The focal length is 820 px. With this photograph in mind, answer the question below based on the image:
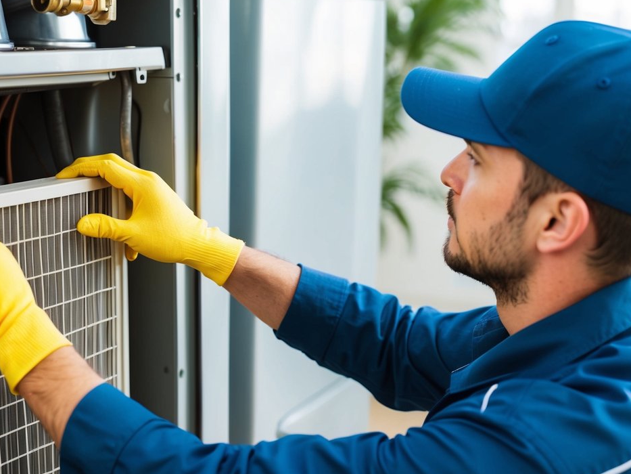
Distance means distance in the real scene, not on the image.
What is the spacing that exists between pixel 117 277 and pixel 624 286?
0.71 metres

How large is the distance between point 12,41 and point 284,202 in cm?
64

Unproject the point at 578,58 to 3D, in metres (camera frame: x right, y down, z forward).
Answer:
(0.33, -0.22, 1.04)

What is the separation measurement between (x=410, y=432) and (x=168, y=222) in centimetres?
49

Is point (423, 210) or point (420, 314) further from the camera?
point (423, 210)

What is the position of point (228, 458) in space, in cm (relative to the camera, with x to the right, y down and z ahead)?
(-11, 27, 100)

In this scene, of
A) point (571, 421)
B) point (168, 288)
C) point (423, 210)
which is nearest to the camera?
point (571, 421)

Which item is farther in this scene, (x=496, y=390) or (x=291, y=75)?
(x=291, y=75)

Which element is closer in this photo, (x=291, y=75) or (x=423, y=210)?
(x=291, y=75)

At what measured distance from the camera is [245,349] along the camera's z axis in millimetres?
1608

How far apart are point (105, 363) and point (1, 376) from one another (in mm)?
197

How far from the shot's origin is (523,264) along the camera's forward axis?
1.11 metres

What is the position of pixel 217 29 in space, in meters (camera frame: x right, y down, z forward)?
(-0.16, -0.34, 1.35)

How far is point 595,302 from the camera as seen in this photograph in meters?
1.07

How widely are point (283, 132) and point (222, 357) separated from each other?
0.45 meters

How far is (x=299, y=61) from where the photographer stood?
1.61 m

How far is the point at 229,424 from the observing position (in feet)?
5.43

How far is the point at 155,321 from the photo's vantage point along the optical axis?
139 cm

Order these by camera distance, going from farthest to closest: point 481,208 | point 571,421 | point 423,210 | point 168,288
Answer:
point 423,210
point 168,288
point 481,208
point 571,421

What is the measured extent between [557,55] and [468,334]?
1.65 ft

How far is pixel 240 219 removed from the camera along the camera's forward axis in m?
1.57

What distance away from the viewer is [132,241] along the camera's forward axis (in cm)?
120

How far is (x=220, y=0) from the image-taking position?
1.34m
